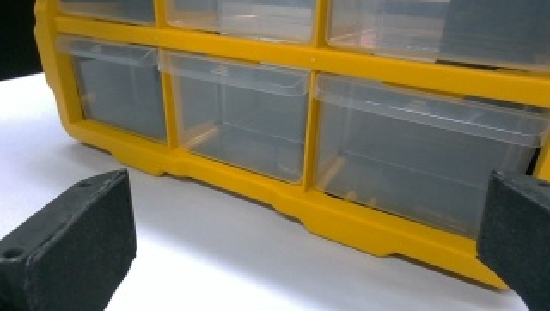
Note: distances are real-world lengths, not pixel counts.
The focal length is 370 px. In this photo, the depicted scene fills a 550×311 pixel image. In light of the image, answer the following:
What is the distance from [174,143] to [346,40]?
0.165 meters

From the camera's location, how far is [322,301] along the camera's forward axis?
7.87 inches

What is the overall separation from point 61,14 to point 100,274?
0.309 meters

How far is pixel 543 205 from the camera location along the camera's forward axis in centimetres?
7.9

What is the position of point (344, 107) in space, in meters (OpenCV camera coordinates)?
(0.041, -0.028, 0.222)

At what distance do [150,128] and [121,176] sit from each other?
0.240m

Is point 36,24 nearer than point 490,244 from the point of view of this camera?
No

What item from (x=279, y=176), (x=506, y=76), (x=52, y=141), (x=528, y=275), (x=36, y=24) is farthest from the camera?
(x=52, y=141)

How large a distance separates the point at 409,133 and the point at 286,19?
0.097 m

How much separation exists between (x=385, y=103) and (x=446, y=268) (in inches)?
4.03

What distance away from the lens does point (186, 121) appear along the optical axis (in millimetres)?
292

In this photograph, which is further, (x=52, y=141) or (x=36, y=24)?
(x=52, y=141)

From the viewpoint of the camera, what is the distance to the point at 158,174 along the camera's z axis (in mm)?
310

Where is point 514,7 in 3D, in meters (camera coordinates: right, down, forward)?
(0.105, -0.065, 0.164)

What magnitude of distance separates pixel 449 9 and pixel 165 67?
0.599 feet

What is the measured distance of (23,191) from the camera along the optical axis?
0.946ft

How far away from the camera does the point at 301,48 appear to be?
0.214 m

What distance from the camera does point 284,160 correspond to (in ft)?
0.854

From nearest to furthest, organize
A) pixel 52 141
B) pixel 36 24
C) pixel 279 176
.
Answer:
pixel 279 176 < pixel 36 24 < pixel 52 141

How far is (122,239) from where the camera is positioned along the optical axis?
0.088 meters

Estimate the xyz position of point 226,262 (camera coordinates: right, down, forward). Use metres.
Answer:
(-0.030, 0.064, 0.225)

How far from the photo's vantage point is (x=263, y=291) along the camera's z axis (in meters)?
0.205

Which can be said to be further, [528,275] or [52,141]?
[52,141]
